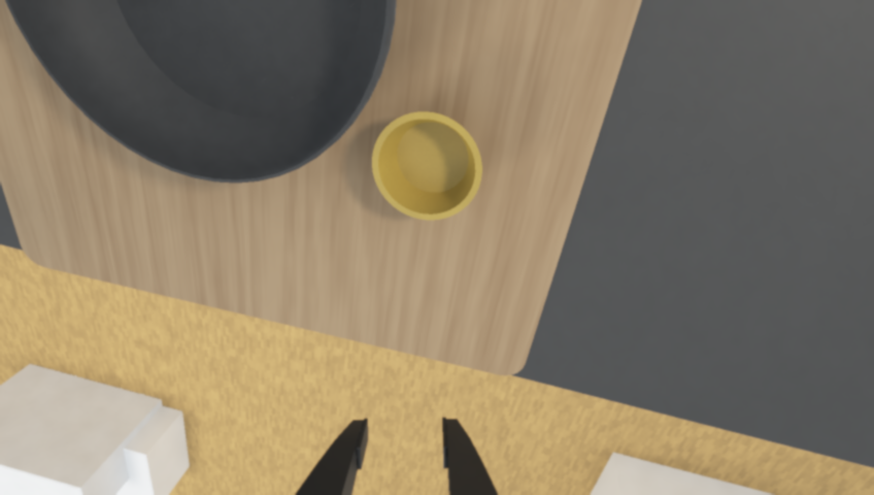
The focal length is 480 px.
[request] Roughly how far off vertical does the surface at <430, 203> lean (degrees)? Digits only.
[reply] 18
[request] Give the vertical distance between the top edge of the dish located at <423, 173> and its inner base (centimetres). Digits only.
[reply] 2
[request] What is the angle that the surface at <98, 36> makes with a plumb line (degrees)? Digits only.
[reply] 47
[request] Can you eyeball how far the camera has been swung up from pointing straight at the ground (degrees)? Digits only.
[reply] 29
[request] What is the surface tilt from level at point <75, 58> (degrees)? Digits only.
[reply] 71
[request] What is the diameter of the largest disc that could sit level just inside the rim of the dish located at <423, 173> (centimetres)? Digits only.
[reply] 5
